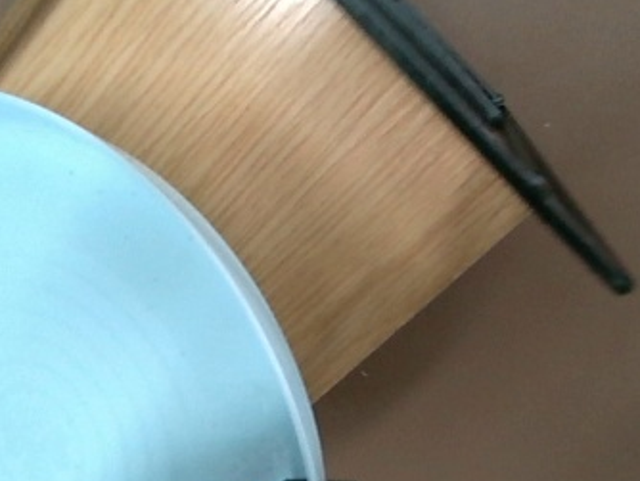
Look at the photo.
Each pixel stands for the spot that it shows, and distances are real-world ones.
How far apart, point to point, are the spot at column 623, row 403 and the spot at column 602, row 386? 1.7 centimeters.
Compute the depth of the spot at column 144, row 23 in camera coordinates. 22.1 centimeters.
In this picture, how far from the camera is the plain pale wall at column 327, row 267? Not found.
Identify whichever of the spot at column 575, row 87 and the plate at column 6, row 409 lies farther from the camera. The spot at column 575, row 87.
